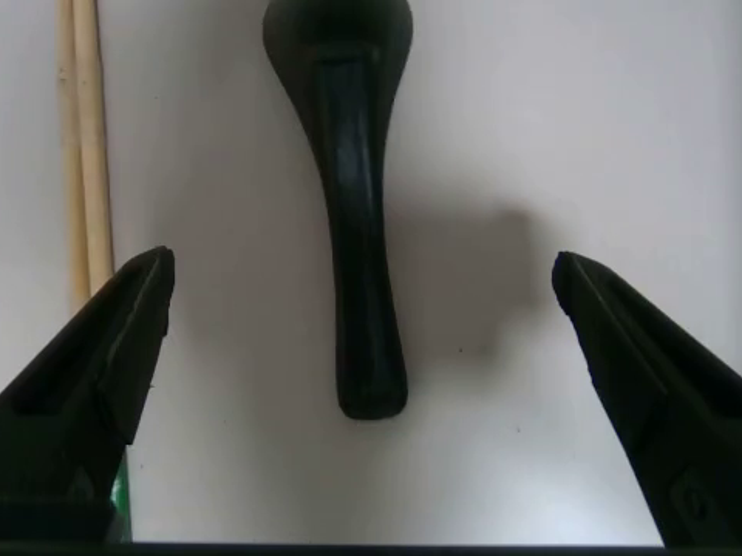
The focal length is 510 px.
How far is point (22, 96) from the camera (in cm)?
18.5
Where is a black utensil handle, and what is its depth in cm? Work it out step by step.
Pixel: (371, 377)
Edge pixels: (335, 49), (375, 418)
Size in the image = sqrt((375 - 335)**2 + (418 - 49)**2) = 371 px
Physical size ~ 11.8 cm
Distance from the camera = focal length * physical size / size in the image = 510 * 11.8 / 371 = 16.2 cm
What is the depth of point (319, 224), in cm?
17.7
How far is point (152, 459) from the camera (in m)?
0.185
